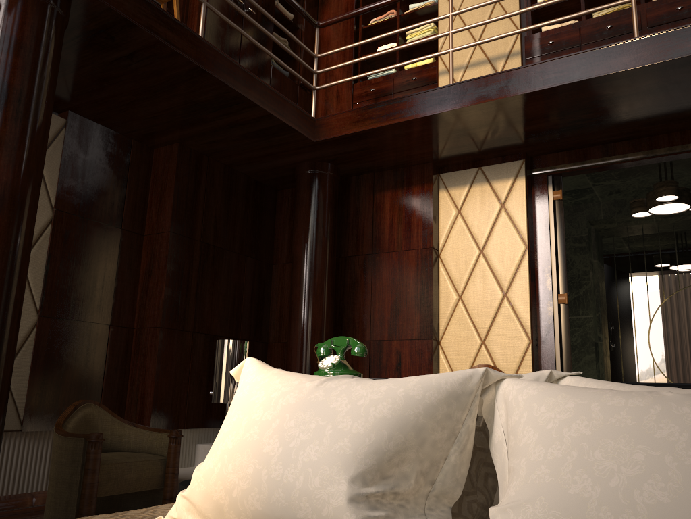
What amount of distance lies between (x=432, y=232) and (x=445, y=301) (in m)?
0.46

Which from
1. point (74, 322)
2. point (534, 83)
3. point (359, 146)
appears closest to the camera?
point (534, 83)

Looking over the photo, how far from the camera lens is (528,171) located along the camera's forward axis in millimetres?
3936

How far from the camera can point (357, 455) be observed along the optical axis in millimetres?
819

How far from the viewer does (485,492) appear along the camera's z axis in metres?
0.97

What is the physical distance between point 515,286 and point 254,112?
1914 mm

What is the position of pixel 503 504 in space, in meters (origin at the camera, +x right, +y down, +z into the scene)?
(0.18, 0.29, 0.70)

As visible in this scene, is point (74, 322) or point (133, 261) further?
point (133, 261)

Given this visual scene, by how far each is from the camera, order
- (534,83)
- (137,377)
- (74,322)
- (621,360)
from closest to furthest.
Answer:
(534,83) → (74,322) → (137,377) → (621,360)

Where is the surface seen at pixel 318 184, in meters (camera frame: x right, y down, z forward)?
(-0.19, -0.52, 4.16)

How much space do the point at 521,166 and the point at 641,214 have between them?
45.5 inches

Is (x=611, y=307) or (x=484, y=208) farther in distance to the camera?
(x=611, y=307)

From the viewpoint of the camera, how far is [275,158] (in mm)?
4163

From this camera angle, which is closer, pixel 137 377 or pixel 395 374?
pixel 137 377

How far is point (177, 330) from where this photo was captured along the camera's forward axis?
3786mm

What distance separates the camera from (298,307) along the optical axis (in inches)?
157

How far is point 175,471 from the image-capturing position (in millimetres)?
2907

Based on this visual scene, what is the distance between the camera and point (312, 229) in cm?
409

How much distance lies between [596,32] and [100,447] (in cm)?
374

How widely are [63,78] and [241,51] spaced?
56.4 inches

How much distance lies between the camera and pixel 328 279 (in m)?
4.06

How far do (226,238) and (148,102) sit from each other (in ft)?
3.79

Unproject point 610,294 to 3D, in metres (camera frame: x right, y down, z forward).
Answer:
(2.32, 0.30, 5.24)
